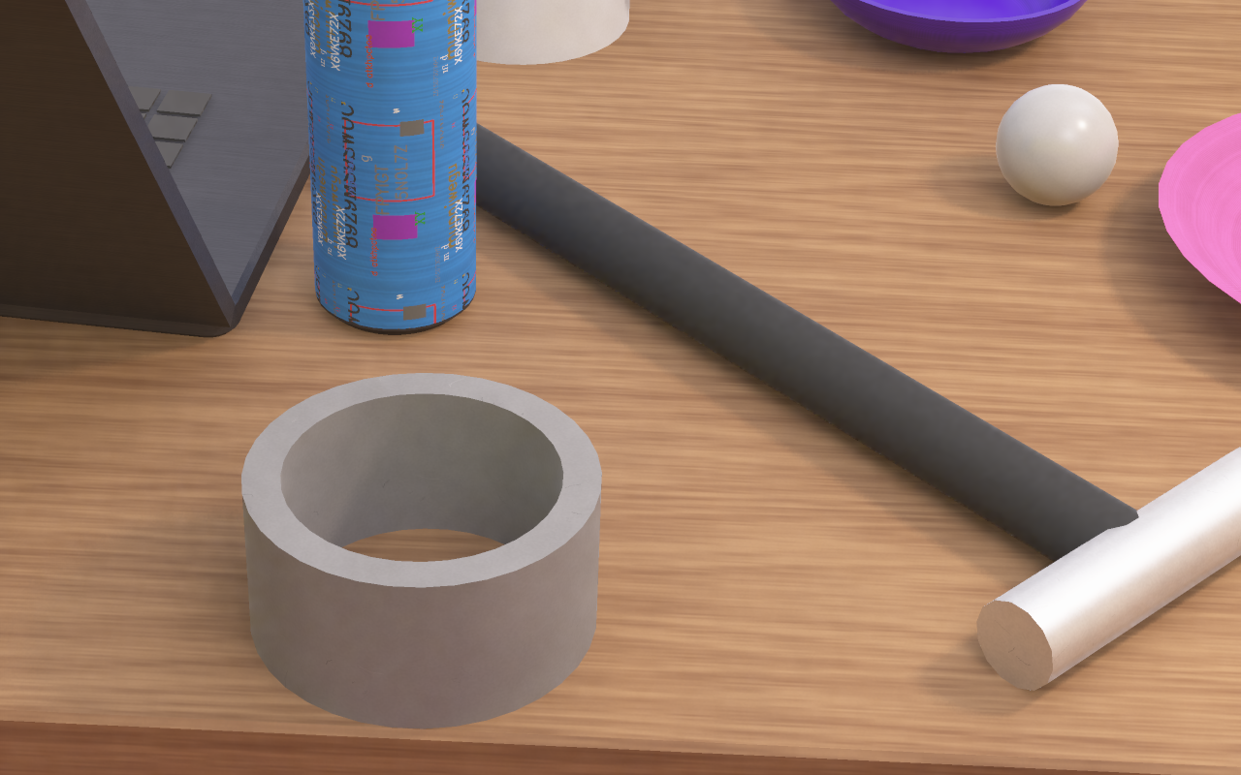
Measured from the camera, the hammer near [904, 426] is 76.3cm away.
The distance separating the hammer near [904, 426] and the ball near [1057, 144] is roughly 16.9cm.
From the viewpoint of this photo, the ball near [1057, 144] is 88.5cm away.
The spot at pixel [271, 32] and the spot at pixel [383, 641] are 38.4cm apart.
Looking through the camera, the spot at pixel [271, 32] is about 97.9cm away.
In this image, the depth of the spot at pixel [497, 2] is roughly 97.5cm.
